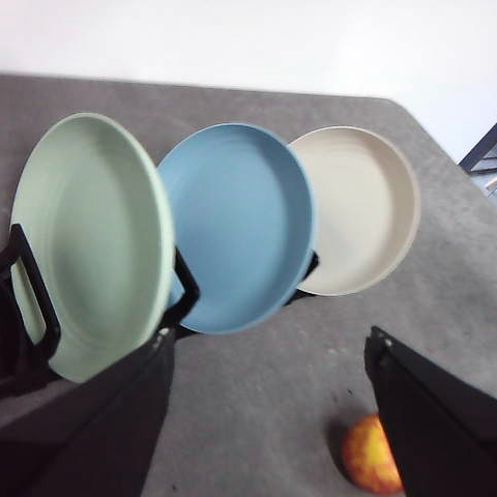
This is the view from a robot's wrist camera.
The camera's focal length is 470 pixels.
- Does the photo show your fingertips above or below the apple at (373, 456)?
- The fingertips appear above the apple at (373, 456) in the photo.
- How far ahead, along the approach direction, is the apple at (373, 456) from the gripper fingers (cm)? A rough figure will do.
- Roughly 20 cm ahead of the tips.
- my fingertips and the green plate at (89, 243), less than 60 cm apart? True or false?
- true
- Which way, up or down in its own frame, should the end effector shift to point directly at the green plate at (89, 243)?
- It's down in the gripper's frame.
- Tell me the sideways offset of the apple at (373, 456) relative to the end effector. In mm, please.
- Probably 86 mm to the right.
